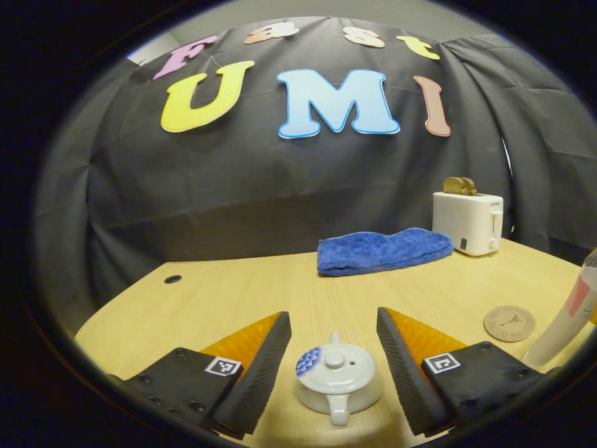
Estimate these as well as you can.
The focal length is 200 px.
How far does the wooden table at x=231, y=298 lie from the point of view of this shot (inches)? Maybe 14.2 inches.
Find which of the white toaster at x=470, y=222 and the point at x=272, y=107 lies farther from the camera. That would be the point at x=272, y=107.
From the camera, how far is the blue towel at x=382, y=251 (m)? Estimated at 0.453 metres.
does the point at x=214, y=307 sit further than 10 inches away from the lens Yep
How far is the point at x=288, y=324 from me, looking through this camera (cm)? Around 13.7 centimetres.
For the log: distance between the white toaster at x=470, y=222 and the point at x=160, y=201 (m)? Straight line: 0.886 metres.
